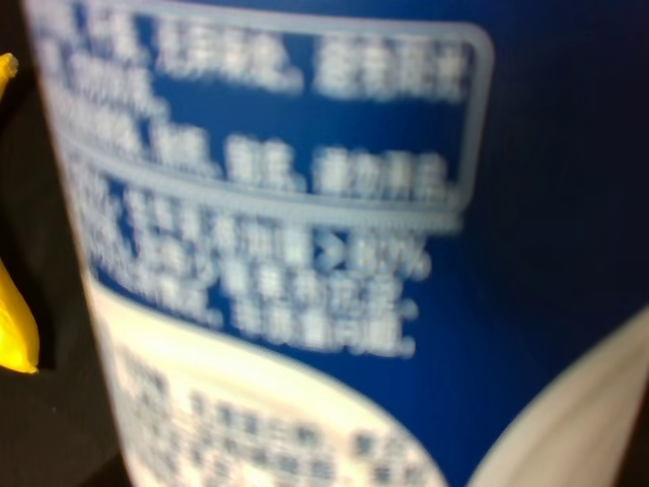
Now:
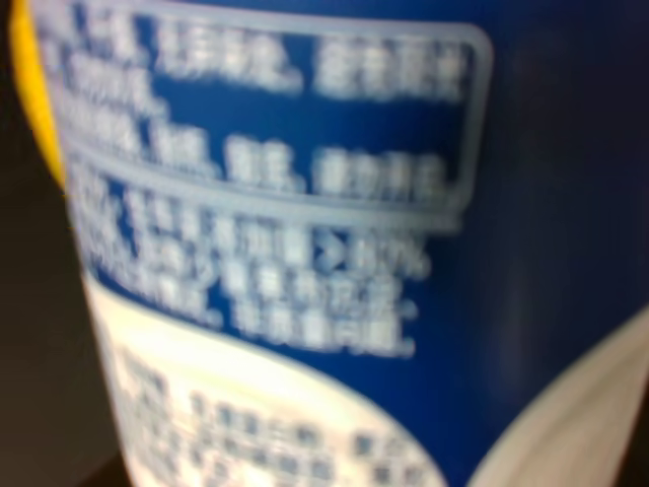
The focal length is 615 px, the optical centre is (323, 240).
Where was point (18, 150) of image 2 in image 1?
out of view
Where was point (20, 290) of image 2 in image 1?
out of view
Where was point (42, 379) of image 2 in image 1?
out of view
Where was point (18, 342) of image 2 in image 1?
out of view
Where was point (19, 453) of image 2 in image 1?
out of view
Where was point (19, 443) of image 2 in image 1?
out of view
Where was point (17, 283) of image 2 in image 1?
out of view
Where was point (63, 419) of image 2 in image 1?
out of view
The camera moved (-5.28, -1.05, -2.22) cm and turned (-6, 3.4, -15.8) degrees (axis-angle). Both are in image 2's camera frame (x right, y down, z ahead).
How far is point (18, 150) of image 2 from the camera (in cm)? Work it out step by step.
Match in image 1: out of view, so can't triangulate
Depth: about 35.4 cm
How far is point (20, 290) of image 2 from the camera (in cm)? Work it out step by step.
Match in image 1: out of view, so can't triangulate
Depth: about 33.6 cm
